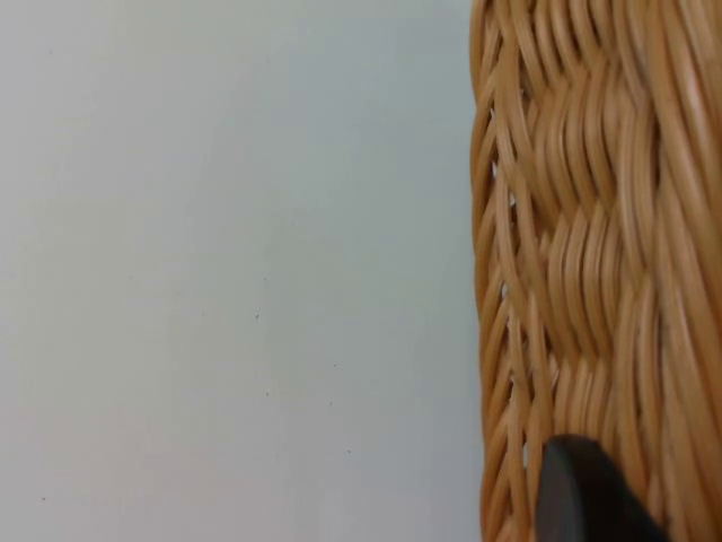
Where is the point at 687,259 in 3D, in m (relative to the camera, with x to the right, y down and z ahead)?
(0.046, -0.003, 0.099)

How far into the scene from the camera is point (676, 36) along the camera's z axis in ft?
0.328

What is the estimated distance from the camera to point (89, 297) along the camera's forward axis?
253mm

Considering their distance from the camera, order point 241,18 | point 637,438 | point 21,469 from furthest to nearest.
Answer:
point 241,18
point 21,469
point 637,438

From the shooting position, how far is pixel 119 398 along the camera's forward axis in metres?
0.252

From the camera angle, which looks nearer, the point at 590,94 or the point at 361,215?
the point at 590,94

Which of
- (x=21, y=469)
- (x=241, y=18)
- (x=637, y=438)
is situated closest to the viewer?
(x=637, y=438)

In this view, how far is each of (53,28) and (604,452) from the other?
0.252 meters

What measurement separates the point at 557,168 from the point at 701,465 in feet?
0.180

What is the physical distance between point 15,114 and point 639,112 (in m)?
0.224

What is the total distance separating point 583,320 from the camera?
4.88 inches

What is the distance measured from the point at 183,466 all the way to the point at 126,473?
0.065 feet

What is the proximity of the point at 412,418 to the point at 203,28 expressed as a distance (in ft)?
0.624

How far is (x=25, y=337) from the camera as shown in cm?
24.1

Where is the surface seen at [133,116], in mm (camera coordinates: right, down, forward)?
(-91, -65, 273)

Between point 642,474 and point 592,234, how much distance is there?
4.1 cm

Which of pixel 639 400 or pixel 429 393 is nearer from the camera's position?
pixel 639 400

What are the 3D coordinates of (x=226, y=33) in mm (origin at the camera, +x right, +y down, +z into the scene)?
(-60, -107, 299)

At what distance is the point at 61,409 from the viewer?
0.242 metres

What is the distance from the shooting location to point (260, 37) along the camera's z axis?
30.6 centimetres

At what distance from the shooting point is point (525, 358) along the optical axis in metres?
0.139

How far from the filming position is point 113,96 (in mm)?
271

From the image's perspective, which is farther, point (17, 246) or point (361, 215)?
point (361, 215)
